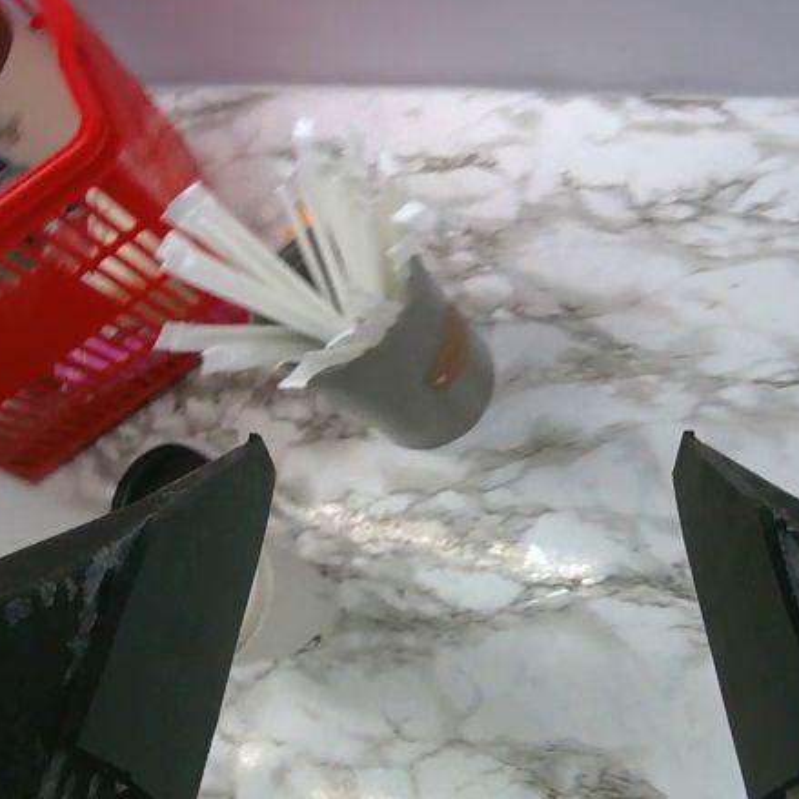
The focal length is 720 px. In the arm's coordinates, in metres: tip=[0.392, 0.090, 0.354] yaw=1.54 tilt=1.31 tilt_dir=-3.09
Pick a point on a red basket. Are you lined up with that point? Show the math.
Red basket: pixel (44, 297)
Going straight down, the gripper lands at: (643, 611)
Gap right in the image ≈ -0.356 m
Gap up in the image ≈ 0.194 m
Image right, in the arm's axes = (cos(yaw), sin(yaw)) = (cos(1.54), sin(1.54)) = (0.031, 1.000)
Image up, in the arm's axes = (-sin(yaw), cos(yaw)) = (-1.000, 0.031)
Move = gap right × image right + gap up × image up = -0.356 × (0.031, 1.000) + 0.194 × (-1.000, 0.031) = (-0.205, -0.350) m
Goal = tip + move = (0.392, 0.090) + (-0.205, -0.350) = (0.187, -0.260) m
Distance to move = √((-0.205)² + (-0.350)²) = 0.406 m
Lined up (within 0.02 m)? 0.406 ≥ 0.02, so no
